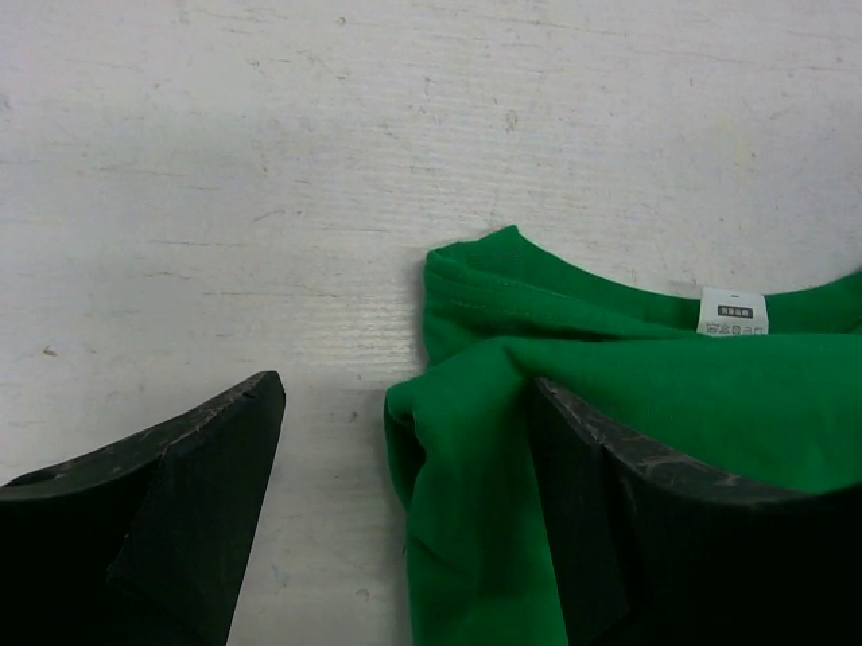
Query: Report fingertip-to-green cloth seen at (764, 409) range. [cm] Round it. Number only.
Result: 11
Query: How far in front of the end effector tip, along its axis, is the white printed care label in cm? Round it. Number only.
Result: 4
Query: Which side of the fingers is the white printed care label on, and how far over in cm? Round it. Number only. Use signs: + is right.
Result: 11
